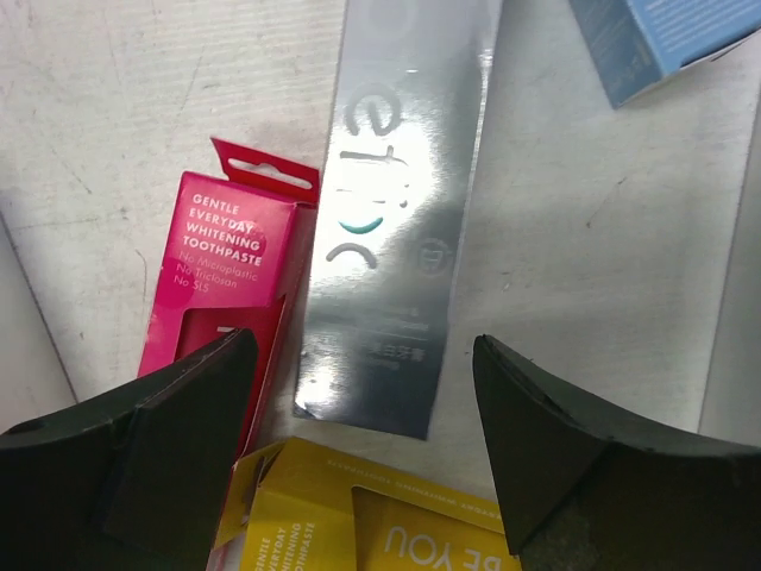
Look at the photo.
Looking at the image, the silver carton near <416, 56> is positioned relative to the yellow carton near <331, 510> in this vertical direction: up.
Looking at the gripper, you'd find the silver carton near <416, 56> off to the right in this shot.
